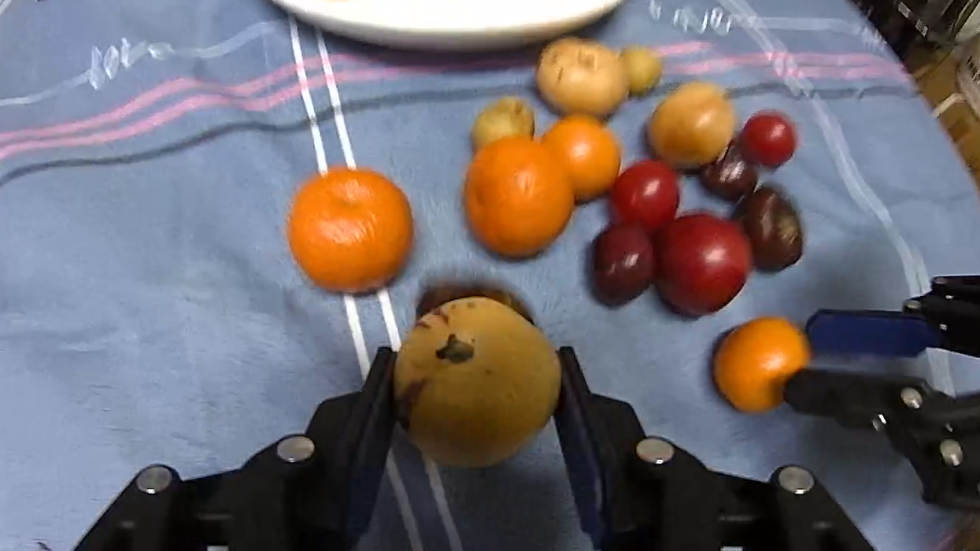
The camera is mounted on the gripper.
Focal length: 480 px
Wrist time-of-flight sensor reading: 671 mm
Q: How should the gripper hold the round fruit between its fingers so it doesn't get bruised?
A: Gently, with light, even pressure
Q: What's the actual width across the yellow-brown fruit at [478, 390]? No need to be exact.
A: 39 mm
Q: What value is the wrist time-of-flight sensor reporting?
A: The wrist time-of-flight sensor is reporting 671 mm.
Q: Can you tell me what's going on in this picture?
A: A black gripper holds a yellow-brown round fruit above a blue striped cloth scattered with orange, red and yellowish fruits, while another gripper at the right is at a small orange one.
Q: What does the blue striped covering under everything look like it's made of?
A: Woven fabric
